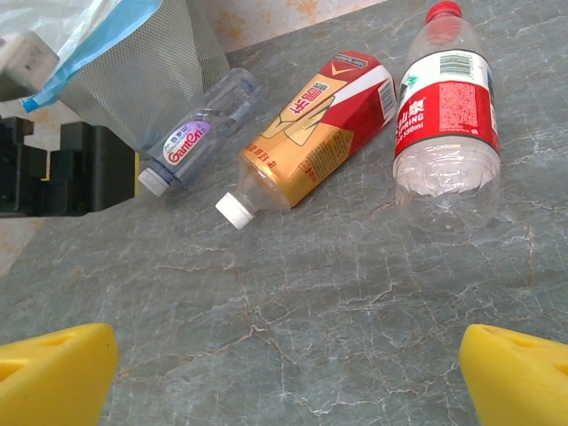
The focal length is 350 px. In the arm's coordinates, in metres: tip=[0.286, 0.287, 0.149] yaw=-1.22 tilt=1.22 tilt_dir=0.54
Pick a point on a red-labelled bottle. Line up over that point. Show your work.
Red-labelled bottle: at (446, 168)
Going straight down, the gripper lands at: (402, 423)
Error right in the picture ~ 0.063 m
Error up in the picture ~ 0.116 m
Picture right, in the arm's axes = (cos(yaw), sin(yaw)) = (cos(-1.22), sin(-1.22)) = (0.344, -0.939)
Picture up, in the arm's axes = (-sin(yaw), cos(yaw)) = (0.939, 0.344)
Move = error right * picture right + error up * picture up = 0.063 * (0.344, -0.939) + 0.116 * (0.939, 0.344) = (0.131, -0.019) m
Target = tip + move = (0.286, 0.287) + (0.131, -0.019) = (0.417, 0.268) m
Length of the move = sqrt(0.131**2 + (-0.019)**2) = 0.132 m
Lined up to begin with (within 0.02 m)? 0.132 >= 0.02, so no
